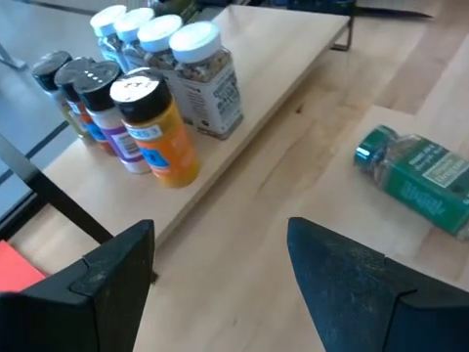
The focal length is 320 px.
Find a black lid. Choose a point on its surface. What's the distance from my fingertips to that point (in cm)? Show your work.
Where the fingertips would meet: pixel (218, 233), depth ≈ 11.0 cm
Black lid: pixel (140, 91), depth ≈ 23.5 cm
Forward = object depth - fingertip depth = 23.5 - 11.0 = 12.5 cm
Right of the fingertips ≈ -4.6 cm
Down from the fingertips ≈ -8.4 cm
Distance = √(forward² + right² + down²) = √(12.5² + (-4.6)² + (-8.4)²) = 15.7 cm
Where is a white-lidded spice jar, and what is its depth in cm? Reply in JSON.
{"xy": [204, 68], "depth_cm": 27.5}
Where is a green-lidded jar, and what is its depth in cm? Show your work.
Pixel: (446, 186)
Edges: (410, 208), (444, 148)
Span in pixels = √((444 - 410)² + (208 - 148)²) = 69 px
Real span ≈ 5.5 cm
Depth = focal length · real span / span in pixels = 320 · 5.5 / 69 = 25.5 cm
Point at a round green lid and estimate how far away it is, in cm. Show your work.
Pixel: (383, 135)
Edges: (358, 165), (388, 127)
Span in pixels = √((388 - 358)² + (165 - 127)²) = 48 px
Real span ≈ 4.3 cm
Depth = focal length · real span / span in pixels = 320 · 4.3 / 48 = 28.7 cm
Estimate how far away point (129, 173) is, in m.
0.34
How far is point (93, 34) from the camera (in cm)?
267.3
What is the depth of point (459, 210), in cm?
23.3
